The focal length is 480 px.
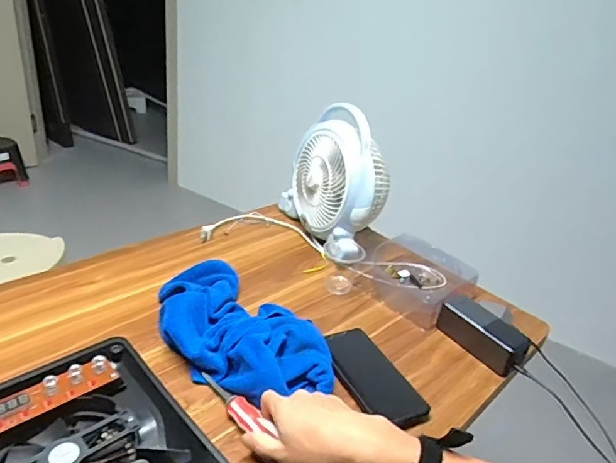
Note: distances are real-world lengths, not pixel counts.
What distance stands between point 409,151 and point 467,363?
0.736 meters

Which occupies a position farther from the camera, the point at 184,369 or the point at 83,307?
the point at 83,307

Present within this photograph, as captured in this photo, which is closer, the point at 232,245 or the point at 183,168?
the point at 232,245

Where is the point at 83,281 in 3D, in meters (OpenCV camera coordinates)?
(-0.359, 0.080, 0.761)

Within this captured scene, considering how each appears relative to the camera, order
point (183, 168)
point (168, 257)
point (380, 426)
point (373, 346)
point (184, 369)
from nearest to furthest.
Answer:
point (380, 426)
point (184, 369)
point (373, 346)
point (168, 257)
point (183, 168)

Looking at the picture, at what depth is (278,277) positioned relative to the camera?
0.803 meters

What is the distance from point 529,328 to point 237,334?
485 mm

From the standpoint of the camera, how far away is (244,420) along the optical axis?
53.4cm

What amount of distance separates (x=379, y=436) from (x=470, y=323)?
0.326m

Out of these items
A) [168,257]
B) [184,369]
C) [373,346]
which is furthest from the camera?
[168,257]

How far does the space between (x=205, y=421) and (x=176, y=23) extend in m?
2.521

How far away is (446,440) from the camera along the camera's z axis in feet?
1.410

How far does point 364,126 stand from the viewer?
0.858 meters

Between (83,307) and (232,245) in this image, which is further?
(232,245)

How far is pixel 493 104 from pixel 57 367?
0.841 m

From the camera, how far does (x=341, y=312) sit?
0.754 meters

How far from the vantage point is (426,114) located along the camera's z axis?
1154mm

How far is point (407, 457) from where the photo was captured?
42.2 centimetres

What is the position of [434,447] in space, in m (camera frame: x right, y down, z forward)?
(0.115, 0.197, 0.433)

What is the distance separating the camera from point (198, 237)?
0.908 meters

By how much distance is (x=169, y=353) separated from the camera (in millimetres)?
631

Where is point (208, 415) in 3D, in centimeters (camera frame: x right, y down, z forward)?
(-11.6, 21.4, 55.5)

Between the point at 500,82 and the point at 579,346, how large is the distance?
1400 millimetres
